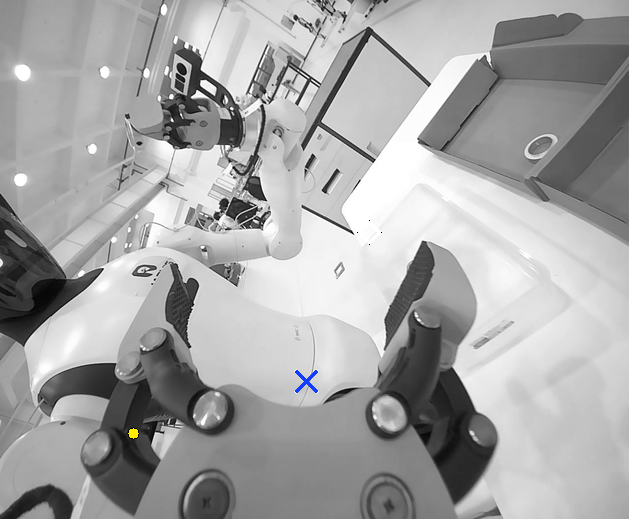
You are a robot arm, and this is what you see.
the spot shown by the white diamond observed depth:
73.4 cm.
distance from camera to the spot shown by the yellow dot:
6.4 cm.
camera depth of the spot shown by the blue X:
43.3 cm.
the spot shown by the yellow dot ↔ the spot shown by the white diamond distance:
72.7 cm.
